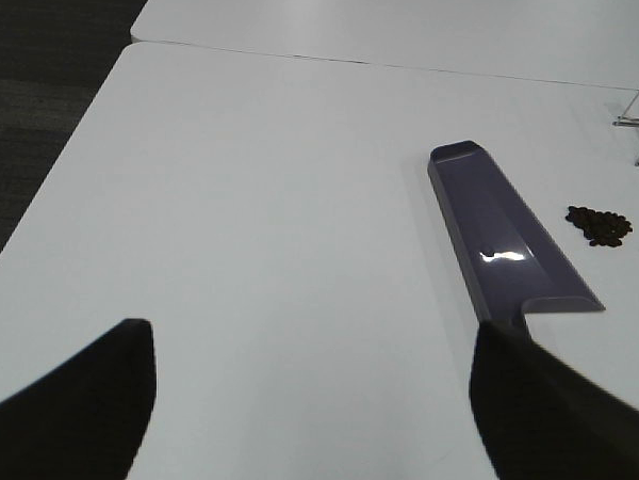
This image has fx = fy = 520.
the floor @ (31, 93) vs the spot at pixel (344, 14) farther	The floor @ (31, 93).
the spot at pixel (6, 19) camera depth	219.4 cm.
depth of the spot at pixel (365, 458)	35.9 cm.
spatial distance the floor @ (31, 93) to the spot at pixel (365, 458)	198.2 cm.
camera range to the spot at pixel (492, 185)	53.1 cm.
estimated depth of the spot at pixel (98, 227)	47.0 cm.
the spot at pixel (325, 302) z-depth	43.6 cm.
